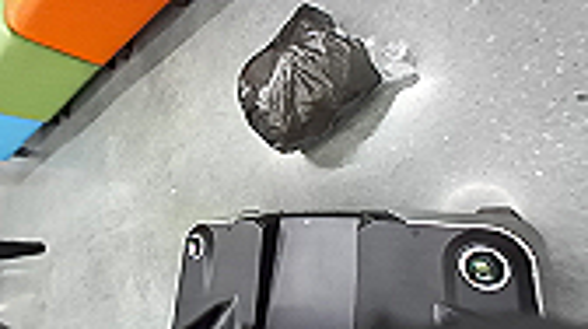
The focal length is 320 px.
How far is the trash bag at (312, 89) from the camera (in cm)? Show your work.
True size: about 22.7 cm
Edge pixels: (270, 47), (339, 117)
Apparent size = sqrt((339 - 270)^2 + (117 - 47)^2) = 98 px
Depth = focal length * true size / apparent size = 320 * 22.7 / 98 = 74.1 cm
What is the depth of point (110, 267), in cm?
136.9
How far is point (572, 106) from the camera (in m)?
0.607
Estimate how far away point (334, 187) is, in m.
0.849
